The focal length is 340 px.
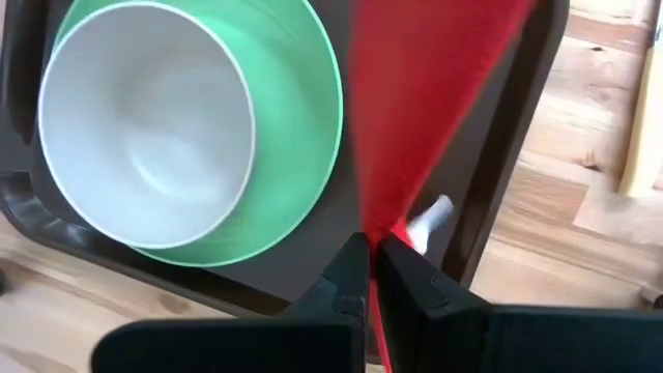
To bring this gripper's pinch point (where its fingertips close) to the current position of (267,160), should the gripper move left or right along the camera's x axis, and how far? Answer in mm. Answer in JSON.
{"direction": "left", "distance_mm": 72}

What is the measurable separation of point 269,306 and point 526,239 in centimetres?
23.5

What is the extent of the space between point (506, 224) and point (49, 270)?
0.462m

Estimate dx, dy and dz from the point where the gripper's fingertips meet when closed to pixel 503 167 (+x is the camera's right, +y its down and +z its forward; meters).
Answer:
(0.117, -0.034, 0.146)

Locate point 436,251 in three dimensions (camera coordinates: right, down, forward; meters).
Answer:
(0.085, 0.054, 0.287)

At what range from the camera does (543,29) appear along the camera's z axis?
0.243m

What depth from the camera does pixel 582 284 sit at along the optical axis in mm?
281

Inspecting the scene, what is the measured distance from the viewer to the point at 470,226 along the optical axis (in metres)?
0.272

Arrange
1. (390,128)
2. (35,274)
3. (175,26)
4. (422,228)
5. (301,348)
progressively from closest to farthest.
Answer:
(301,348), (390,128), (175,26), (422,228), (35,274)

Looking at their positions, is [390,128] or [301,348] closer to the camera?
[301,348]

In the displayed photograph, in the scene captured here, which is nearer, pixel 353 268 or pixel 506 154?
pixel 353 268

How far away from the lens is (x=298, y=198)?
279mm

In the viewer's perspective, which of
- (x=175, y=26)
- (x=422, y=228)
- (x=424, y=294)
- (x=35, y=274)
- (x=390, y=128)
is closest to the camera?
(x=424, y=294)

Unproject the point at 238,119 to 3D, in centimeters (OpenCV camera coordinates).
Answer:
(-8.7, -6.0, 29.5)

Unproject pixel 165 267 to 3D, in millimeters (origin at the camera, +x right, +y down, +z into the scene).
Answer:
(-168, 78, 327)

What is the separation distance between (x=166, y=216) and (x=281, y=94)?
0.464 ft

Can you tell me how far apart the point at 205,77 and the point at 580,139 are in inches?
12.31

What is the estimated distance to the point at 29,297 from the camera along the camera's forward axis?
0.366 m

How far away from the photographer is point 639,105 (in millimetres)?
252

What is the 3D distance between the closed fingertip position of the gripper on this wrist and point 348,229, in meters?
0.191

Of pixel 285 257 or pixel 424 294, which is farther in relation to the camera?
pixel 285 257

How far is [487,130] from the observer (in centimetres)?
27.0

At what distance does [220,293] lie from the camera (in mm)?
317

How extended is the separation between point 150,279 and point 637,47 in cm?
45.2

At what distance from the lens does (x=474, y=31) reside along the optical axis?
0.257ft

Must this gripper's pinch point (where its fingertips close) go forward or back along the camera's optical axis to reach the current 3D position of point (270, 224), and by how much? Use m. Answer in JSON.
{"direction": "forward", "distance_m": 0.176}
